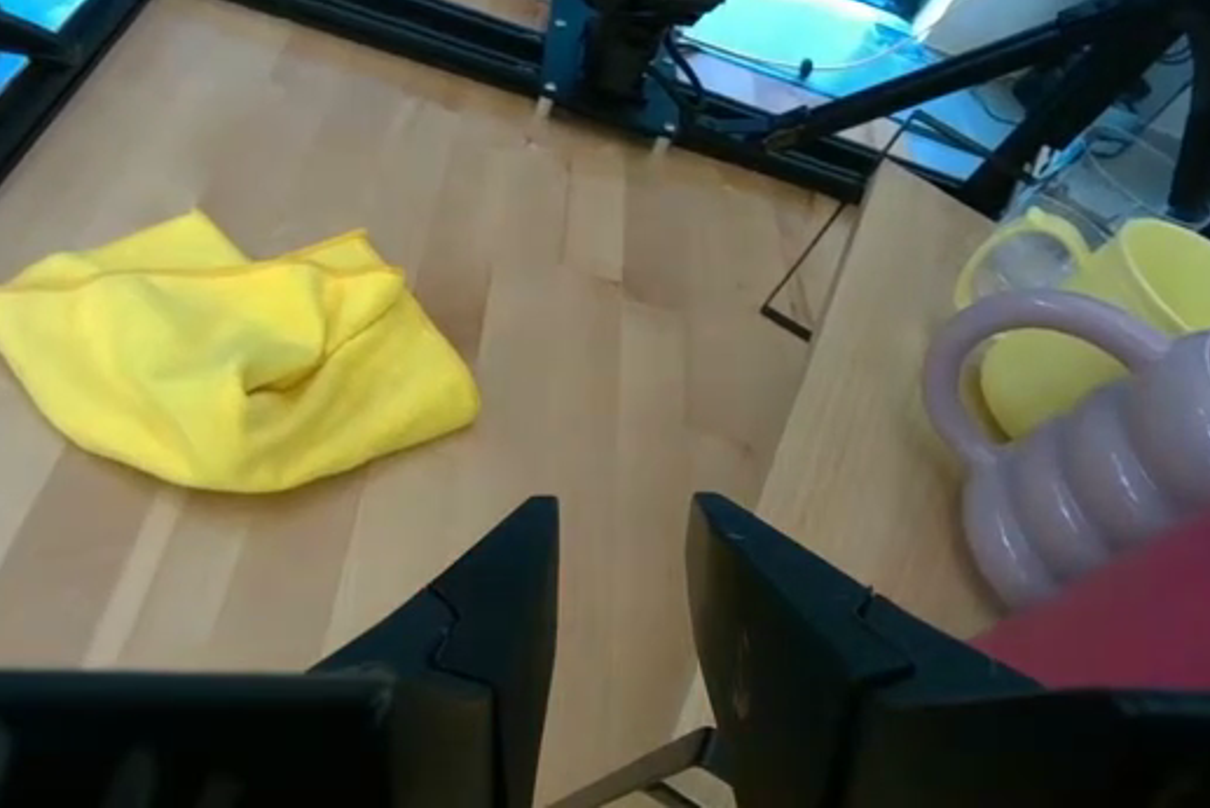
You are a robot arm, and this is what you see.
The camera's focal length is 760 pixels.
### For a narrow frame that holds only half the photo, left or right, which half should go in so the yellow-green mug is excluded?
left

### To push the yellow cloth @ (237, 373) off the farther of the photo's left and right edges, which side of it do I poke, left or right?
left

